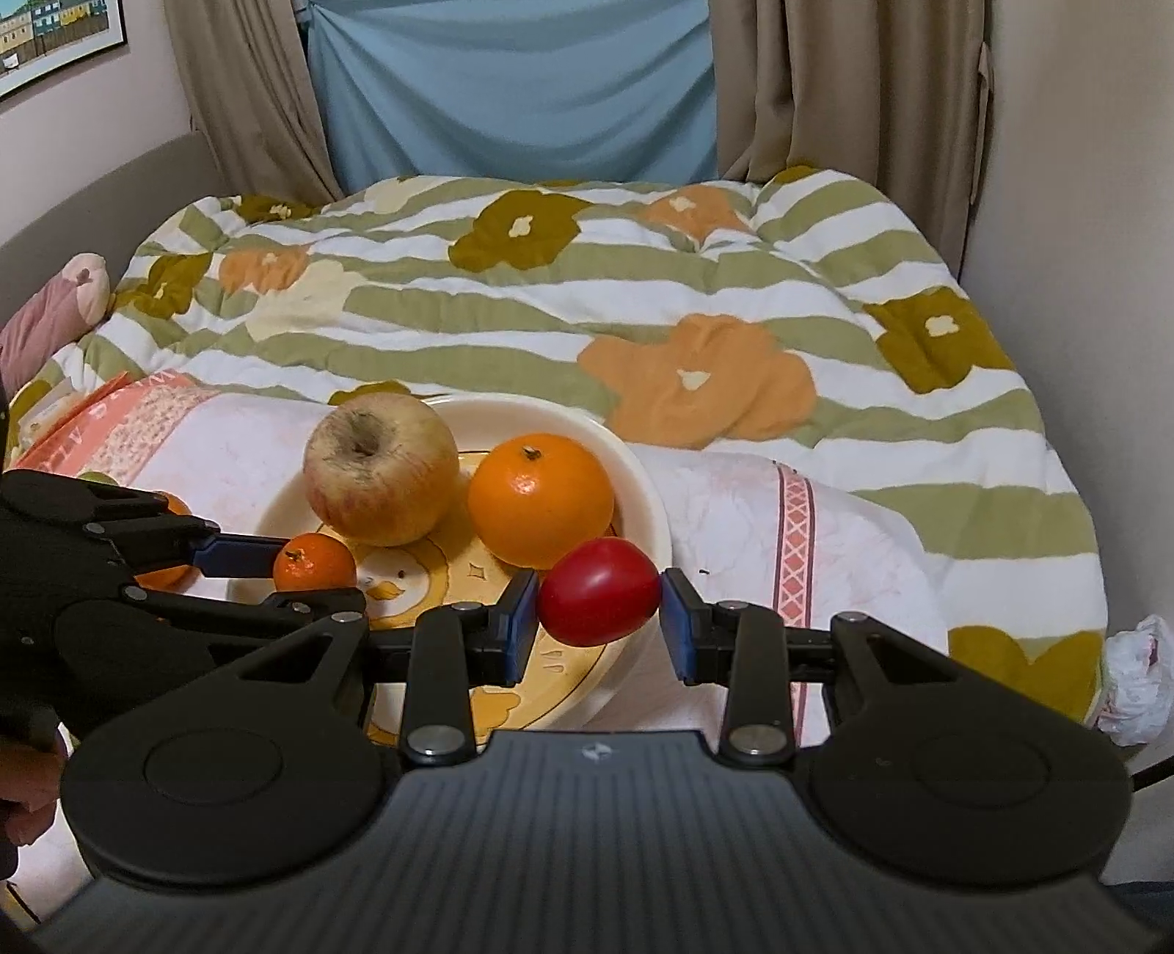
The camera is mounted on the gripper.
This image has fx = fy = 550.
Comparing the real sizes of the red tomato located at (601, 591) and the apple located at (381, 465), the larger is the apple.
Moving the apple over to the red tomato located at (601, 591) requires a horizontal shift in the frame to the right.
Relative to the apple, the red tomato located at (601, 591) in camera depth is closer.
toward the small orange fruit located at (540, 492), the camera-relative depth direction for the red tomato located at (601, 591): farther
